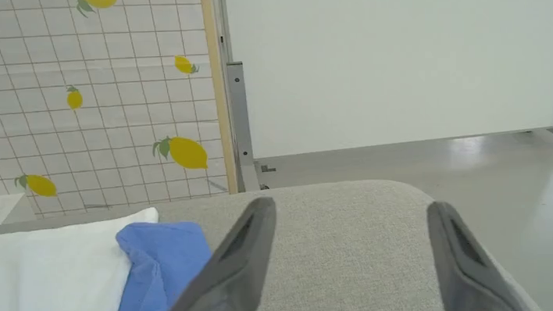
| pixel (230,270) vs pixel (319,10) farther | Pixel (319,10) |
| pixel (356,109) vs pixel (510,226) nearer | Pixel (510,226) |
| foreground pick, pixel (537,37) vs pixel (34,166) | Pixel (34,166) |
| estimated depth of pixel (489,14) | 107.2 cm |
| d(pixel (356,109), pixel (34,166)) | 82.9 cm |
